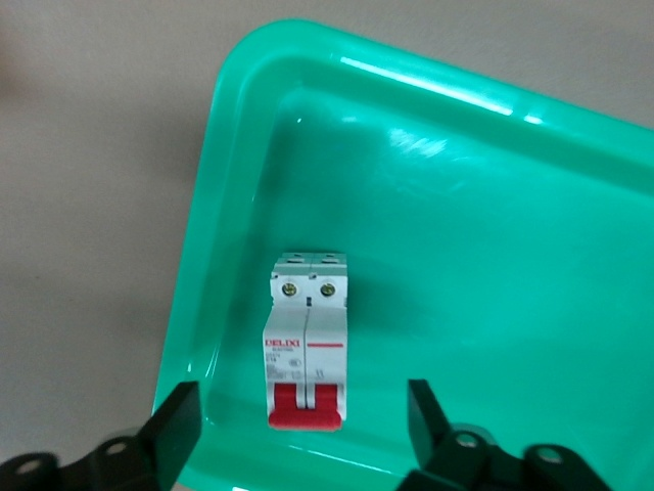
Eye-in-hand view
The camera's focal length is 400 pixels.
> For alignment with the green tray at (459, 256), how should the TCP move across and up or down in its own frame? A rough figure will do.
right by 3 inches, then up by 2 inches
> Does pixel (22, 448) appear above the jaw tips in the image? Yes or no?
no
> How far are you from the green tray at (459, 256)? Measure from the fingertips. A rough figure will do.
4 inches
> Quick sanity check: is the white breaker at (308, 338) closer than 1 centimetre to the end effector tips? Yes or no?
no
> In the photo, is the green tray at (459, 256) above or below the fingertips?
above
